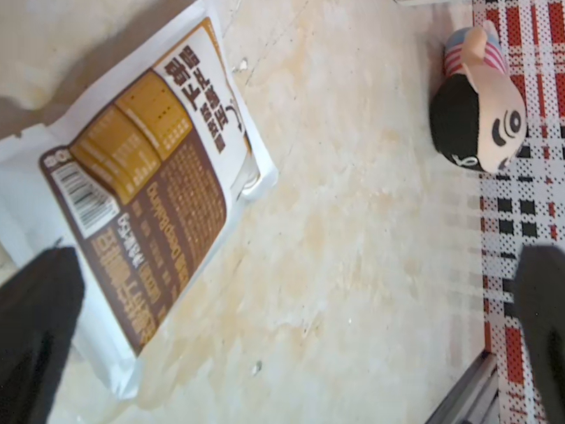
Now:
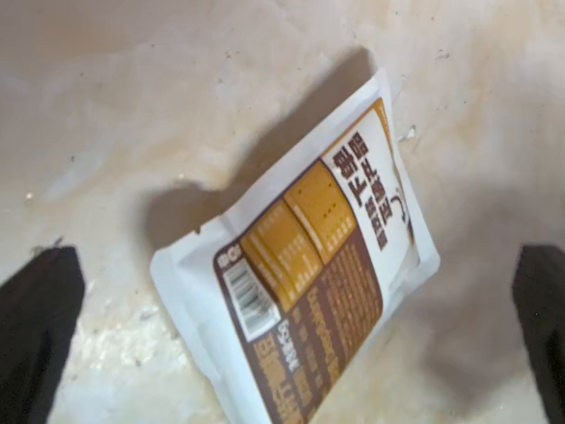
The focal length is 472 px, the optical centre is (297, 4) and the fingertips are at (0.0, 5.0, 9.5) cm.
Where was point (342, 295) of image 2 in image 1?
[184, 192]
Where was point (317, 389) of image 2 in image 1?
[166, 286]
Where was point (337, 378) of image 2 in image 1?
[186, 280]
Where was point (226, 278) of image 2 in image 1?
[55, 176]
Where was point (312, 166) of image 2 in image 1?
[143, 76]
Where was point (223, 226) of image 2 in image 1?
[48, 132]
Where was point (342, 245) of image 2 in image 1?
[180, 144]
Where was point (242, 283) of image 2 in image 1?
[73, 180]
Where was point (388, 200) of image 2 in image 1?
[223, 108]
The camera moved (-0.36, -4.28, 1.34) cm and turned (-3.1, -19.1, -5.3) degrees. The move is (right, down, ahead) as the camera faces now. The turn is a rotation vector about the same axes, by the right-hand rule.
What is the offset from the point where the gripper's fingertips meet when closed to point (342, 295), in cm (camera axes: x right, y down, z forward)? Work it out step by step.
Match in image 1: (184, 192)
Lens distortion: small
Corrected for the turn = (184, 192) rotated by (3.1, 19.1, 5.3) degrees = (329, 155)
Shift in y = 155 − 295 = -140 px
Pixels from centre = 155 − 4 = 151 px
Depth = (focal length × move down − pixels from centre × move ahead) ÷ shift = (472 × (-4.28) − 151 × 1.34) ÷ (-140) = (-2020.16 − 202.34) ÷ (-140) = -2222.5 ÷ (-140) = 15.9 cm
Right of the camera ≈ 1.5 cm
Down from the camera ≈ 9.2 cm
Offset = (right, down, depth) − fingertips = (1.5, 9.2, 15.9) − (0.0, 5.0, 9.5) = (1.5, 4.2, 6.4) cm
If I closed now, would that point be between the fingertips? no
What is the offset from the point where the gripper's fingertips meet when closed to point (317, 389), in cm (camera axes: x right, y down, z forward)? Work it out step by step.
Match in image 1: (166, 286)
Lens distortion: small
Corrected for the turn = (166, 286) rotated by (3.1, 19.1, 5.3) degrees = (305, 236)
Shift in y = 236 − 389 = -153 px
Pixels from centre = 236 − 4 = 232 px
Depth = (focal length × move down − pixels from centre × move ahead) ÷ shift = (472 × (-4.28) − 232 × 1.34) ÷ (-153) = (-2020.16 − 310.88) ÷ (-153) = -2331.04 ÷ (-153) = 15.2 cm
Right of the camera ≈ 0.7 cm
Down from the camera ≈ 11.6 cm
Offset = (right, down, depth) − fingertips = (0.7, 11.6, 15.2) − (0.0, 5.0, 9.5) = (0.7, 6.6, 5.7) cm
If I closed now, would that point be between the fingertips? no
